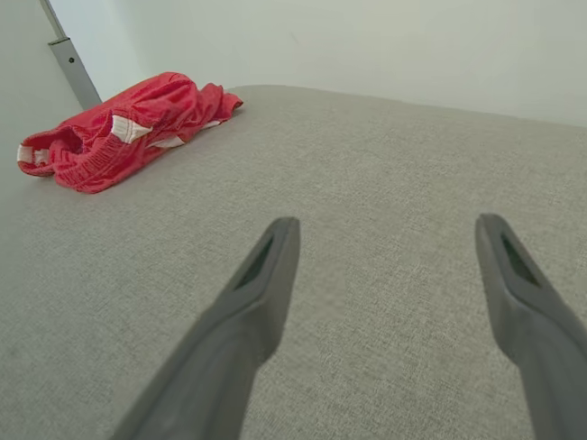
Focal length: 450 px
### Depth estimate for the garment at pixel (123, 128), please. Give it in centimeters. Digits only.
42.0

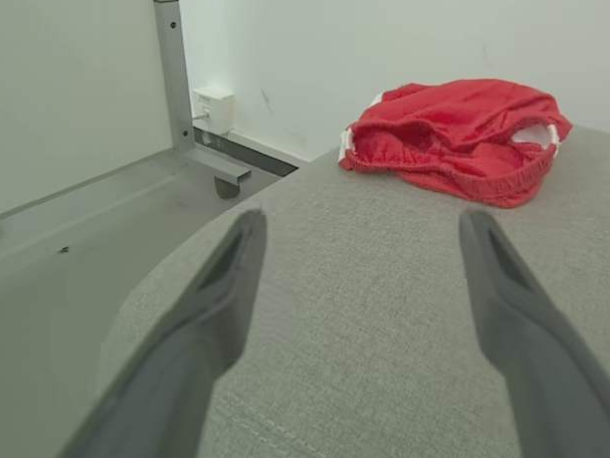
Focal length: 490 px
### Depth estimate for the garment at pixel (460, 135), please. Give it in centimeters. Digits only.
40.1

